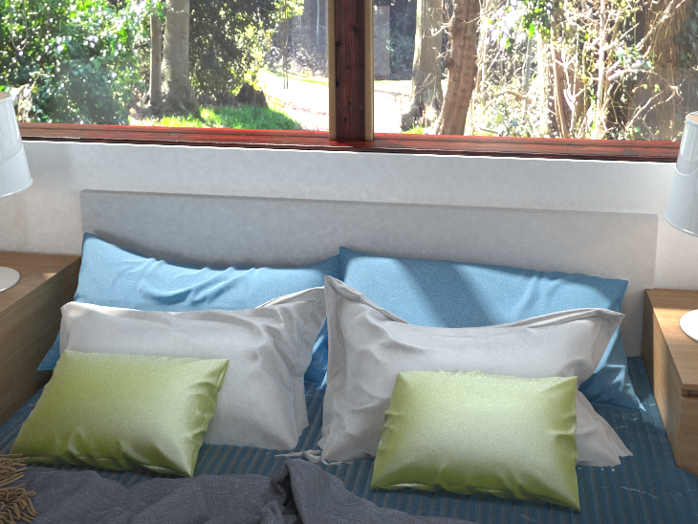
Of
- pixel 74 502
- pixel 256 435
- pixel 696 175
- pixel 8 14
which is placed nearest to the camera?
pixel 74 502

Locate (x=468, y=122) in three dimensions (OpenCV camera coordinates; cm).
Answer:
(39, -45, 268)

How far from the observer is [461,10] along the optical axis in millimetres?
2554

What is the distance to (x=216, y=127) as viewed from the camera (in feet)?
9.36

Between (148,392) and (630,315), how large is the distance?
1.45 metres

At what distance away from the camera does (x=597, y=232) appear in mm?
2543

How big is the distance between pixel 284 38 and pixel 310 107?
24cm

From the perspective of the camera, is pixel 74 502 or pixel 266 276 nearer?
pixel 74 502

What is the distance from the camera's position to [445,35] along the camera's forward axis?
2.59 m

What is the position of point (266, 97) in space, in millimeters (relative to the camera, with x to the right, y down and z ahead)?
(-280, -554, 2780)

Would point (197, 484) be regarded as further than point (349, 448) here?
No

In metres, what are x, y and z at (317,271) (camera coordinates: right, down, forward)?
(-0.10, 0.02, 2.63)

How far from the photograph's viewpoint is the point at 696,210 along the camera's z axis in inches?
81.7

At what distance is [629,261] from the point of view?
8.38ft

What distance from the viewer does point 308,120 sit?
2.78 meters

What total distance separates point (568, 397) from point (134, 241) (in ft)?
5.03

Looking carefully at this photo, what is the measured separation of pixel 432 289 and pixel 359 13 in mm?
908

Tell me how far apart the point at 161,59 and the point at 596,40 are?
144 cm

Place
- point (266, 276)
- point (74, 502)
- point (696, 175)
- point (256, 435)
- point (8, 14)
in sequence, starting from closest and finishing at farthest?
1. point (74, 502)
2. point (696, 175)
3. point (256, 435)
4. point (266, 276)
5. point (8, 14)

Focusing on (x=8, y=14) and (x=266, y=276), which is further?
(x=8, y=14)

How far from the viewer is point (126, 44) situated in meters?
2.81

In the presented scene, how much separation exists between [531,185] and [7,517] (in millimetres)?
1637

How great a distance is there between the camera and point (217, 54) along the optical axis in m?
2.76
